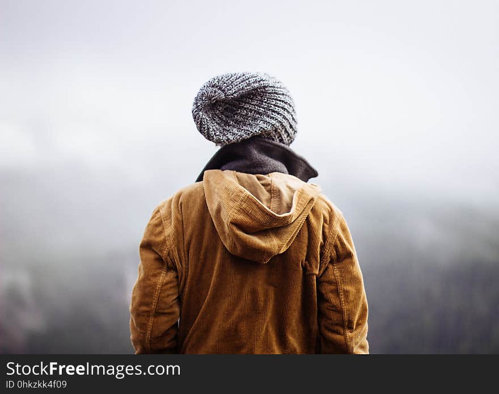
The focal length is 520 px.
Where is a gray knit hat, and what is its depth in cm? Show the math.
Position in the image: (244, 109)
Edges: (192, 105), (294, 111)
Size in pixels = √((294 − 192)² + (111 − 105)²) = 102 px
Physical size ≈ 23.5 cm
Depth = focal length × physical size ÷ size in pixels = 520 × 23.5 ÷ 102 = 119.8 cm
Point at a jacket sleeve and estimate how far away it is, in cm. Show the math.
Position in the image: (155, 293)
Edges: (153, 352), (158, 207)
Size in pixels = √((158 − 153)² + (352 − 207)²) = 145 px
Physical size ≈ 33.2 cm
Depth = focal length × physical size ÷ size in pixels = 520 × 33.2 ÷ 145 = 119.1 cm
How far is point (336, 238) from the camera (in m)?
1.18
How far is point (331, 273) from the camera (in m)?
1.19
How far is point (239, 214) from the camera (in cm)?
107.9
